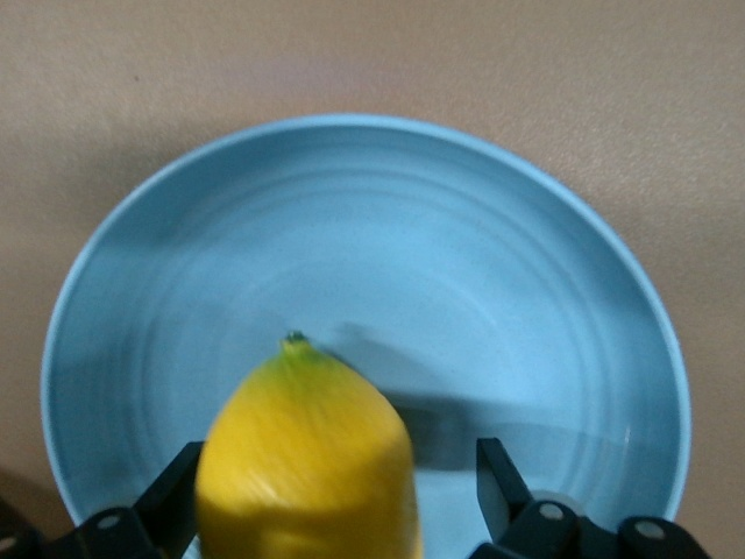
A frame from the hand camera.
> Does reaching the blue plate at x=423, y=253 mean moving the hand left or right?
right
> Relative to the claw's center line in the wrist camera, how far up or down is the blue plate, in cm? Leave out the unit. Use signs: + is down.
-7.1
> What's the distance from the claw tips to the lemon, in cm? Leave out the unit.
5.7
